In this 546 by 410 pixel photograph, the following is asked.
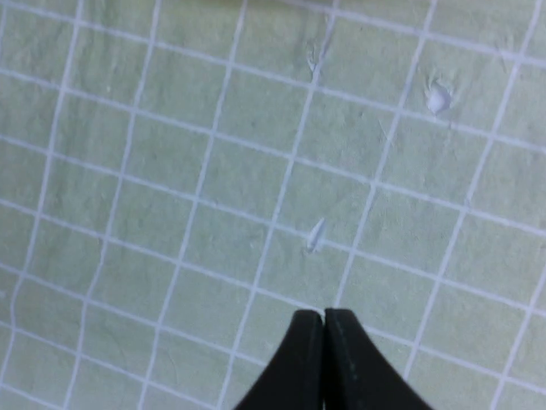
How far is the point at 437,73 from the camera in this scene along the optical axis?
10.46 inches

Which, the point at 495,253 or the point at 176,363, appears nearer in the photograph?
the point at 495,253

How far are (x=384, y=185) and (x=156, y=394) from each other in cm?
19.0

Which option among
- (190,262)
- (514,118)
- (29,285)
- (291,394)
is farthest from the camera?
(29,285)

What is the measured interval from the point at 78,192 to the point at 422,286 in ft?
0.70

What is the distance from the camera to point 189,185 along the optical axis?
30.8cm

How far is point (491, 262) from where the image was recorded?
268 millimetres

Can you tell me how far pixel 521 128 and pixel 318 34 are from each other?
117 millimetres

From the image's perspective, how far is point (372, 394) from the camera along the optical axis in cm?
7.8

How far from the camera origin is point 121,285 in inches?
12.77

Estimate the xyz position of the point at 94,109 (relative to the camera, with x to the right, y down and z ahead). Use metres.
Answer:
(-0.106, -0.057, 0.318)

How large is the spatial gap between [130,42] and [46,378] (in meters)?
0.22

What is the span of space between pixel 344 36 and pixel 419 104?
0.177ft

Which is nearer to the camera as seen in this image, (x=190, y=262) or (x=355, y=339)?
(x=355, y=339)

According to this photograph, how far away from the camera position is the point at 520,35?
0.25 meters

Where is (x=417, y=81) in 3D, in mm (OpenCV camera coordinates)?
(76, -65, 269)

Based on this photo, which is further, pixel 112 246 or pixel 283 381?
pixel 112 246

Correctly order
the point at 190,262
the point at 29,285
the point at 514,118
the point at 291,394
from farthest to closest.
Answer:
1. the point at 29,285
2. the point at 190,262
3. the point at 514,118
4. the point at 291,394

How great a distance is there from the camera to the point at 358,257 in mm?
287

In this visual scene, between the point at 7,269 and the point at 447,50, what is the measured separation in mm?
298

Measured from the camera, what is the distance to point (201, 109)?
0.989ft

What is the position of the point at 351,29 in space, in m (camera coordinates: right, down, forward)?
(0.042, -0.093, 0.275)

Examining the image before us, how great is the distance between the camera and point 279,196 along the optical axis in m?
0.29
